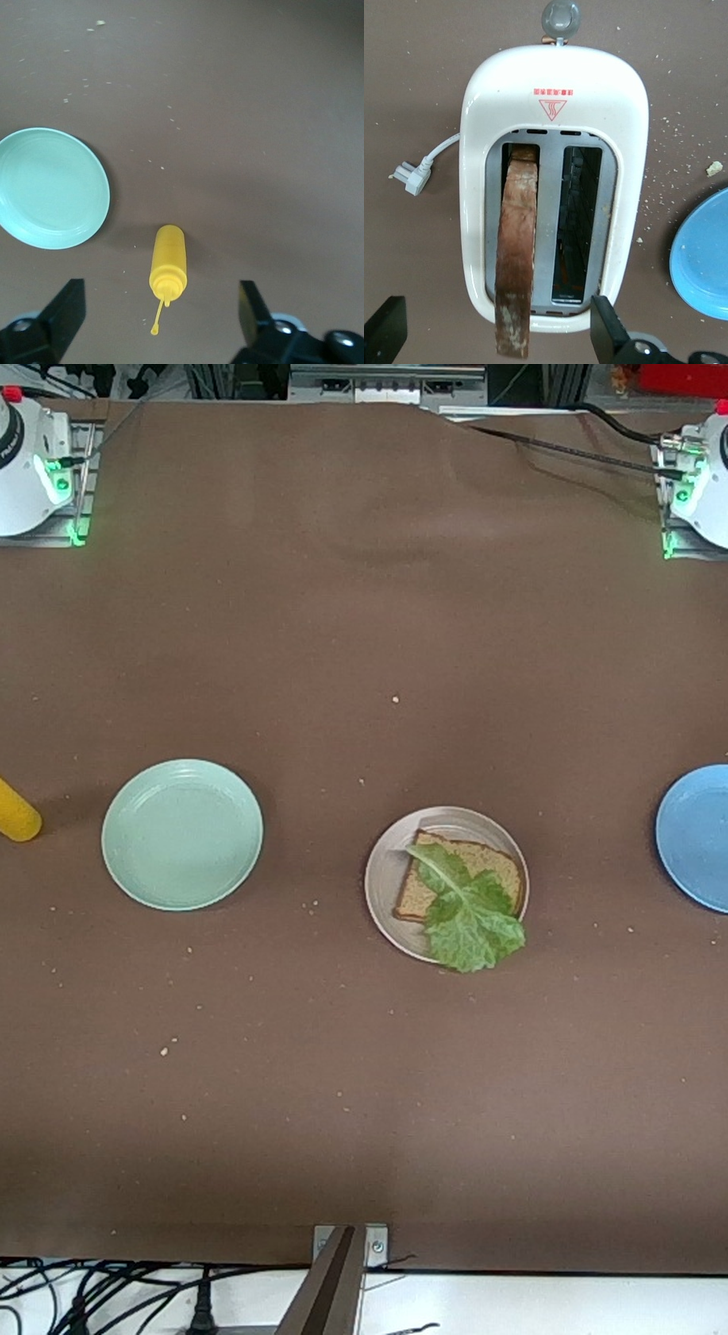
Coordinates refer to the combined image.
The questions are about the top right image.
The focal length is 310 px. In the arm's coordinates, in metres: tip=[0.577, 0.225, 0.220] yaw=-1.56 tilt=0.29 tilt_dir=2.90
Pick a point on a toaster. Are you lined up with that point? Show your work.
Toaster: at (634, 148)
Spot straight below the gripper: (499, 302)
Offset right in the image: about 0.082 m
Offset up in the image: about 0.065 m
Image right, in the arm's axes = (cos(yaw), sin(yaw)) = (cos(-1.56), sin(-1.56)) = (0.011, -1.000)
Image up, in the arm's axes = (-sin(yaw), cos(yaw)) = (1.000, 0.011)
Move = offset right * image right + offset up * image up = 0.082 * (0.011, -1.000) + 0.065 * (1.000, 0.011) = (0.066, -0.081) m
Target = tip + move = (0.577, 0.225) + (0.066, -0.081) = (0.643, 0.144) m
Distance to move = sqrt(0.066^2 + (-0.081)^2) = 0.104 m
Lined up (within 0.02 m)? 0.104 >= 0.02, so no
